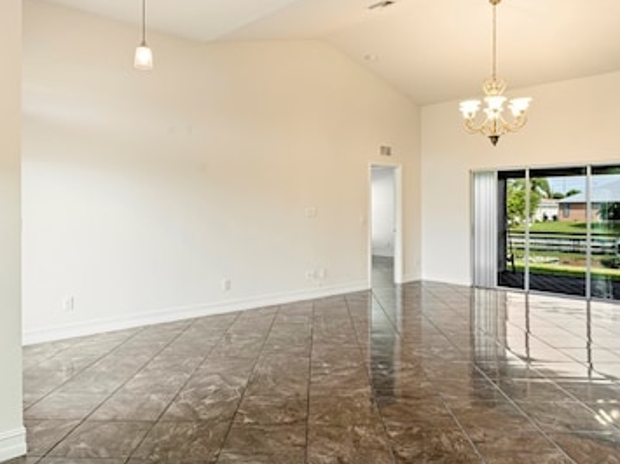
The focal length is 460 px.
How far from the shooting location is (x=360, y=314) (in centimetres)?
601

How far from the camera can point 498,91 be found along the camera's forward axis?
5.23 meters

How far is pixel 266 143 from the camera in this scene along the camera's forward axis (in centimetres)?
630

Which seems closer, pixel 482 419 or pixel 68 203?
pixel 482 419

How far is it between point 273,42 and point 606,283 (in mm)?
5910

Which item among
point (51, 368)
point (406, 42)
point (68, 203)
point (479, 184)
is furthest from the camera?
point (479, 184)

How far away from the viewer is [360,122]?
7.51m

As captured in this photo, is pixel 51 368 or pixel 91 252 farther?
pixel 91 252

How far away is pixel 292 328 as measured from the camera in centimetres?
532

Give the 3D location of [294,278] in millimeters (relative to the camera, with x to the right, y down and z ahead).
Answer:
(-241, 634, 6682)

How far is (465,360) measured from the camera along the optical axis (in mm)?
4347

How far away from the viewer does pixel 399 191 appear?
834 cm

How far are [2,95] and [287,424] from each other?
2607mm

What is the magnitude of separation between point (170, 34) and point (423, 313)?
4.69 metres

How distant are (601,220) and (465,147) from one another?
2330 millimetres

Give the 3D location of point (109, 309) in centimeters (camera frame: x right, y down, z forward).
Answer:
(-221, 83, 504)

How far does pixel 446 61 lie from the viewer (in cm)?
679

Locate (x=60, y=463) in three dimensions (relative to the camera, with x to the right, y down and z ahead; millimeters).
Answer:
(-1381, 1263, 2588)

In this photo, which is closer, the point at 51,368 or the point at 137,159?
the point at 51,368

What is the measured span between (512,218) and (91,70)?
261 inches

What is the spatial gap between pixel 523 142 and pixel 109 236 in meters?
6.30

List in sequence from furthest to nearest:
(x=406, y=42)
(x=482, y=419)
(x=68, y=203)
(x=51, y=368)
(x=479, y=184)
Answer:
1. (x=479, y=184)
2. (x=406, y=42)
3. (x=68, y=203)
4. (x=51, y=368)
5. (x=482, y=419)

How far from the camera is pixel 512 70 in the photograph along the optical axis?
6839 mm
